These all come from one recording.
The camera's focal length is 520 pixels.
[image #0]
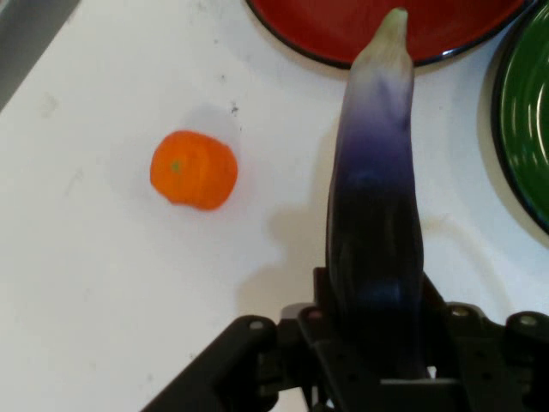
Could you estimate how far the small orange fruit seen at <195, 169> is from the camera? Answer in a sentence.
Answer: The distance between the lens and the small orange fruit seen at <195, 169> is 37.9 cm.
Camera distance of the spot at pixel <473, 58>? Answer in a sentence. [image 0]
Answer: The distance between the lens and the spot at pixel <473, 58> is 38.4 cm.
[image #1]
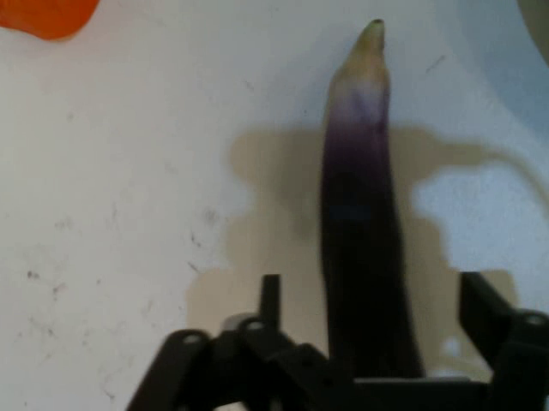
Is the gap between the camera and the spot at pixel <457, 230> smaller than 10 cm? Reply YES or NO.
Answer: NO.
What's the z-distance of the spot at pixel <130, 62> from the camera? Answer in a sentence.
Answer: The spot at pixel <130, 62> is at a depth of 25.5 cm.
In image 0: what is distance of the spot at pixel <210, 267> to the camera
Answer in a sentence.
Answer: The distance between the camera and the spot at pixel <210, 267> comes out to 41.9 cm.
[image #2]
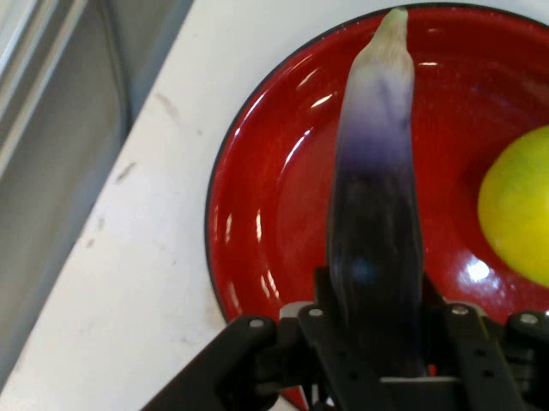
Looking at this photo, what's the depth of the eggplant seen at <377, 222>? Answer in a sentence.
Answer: The eggplant seen at <377, 222> appears at a camera distance of 15.3 cm.
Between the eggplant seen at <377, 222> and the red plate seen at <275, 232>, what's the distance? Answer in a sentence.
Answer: The distance separating the eggplant seen at <377, 222> and the red plate seen at <275, 232> is roughly 18.1 cm.
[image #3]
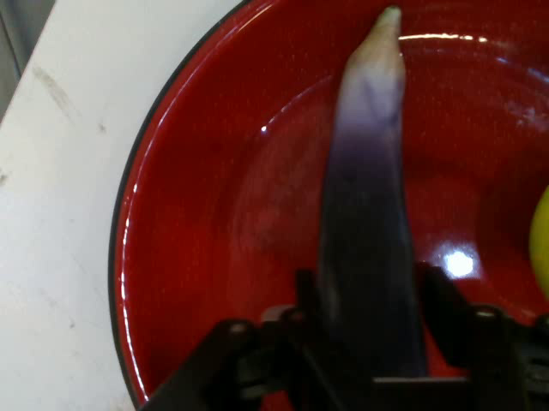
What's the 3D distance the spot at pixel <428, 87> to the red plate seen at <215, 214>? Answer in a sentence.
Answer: The distance separating the spot at pixel <428, 87> and the red plate seen at <215, 214> is roughly 10.5 cm.
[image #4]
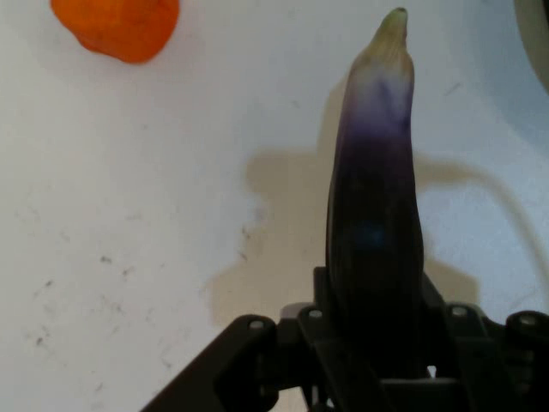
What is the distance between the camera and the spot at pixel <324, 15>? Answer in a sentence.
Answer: Along the camera's viewing axis, the spot at pixel <324, 15> is 29.1 cm out.
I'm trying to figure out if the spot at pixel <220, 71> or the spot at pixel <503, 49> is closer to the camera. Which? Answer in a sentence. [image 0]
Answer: Of the spot at pixel <220, 71> and the spot at pixel <503, 49>, the lower depth value goes to the spot at pixel <503, 49>.
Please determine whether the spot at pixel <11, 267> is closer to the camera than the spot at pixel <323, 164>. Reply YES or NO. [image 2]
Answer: NO.
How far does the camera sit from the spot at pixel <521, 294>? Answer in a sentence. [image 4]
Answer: The spot at pixel <521, 294> appears at a camera distance of 26.7 cm.
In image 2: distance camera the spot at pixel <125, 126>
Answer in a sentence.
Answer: The range from the camera to the spot at pixel <125, 126> is 68.2 cm.
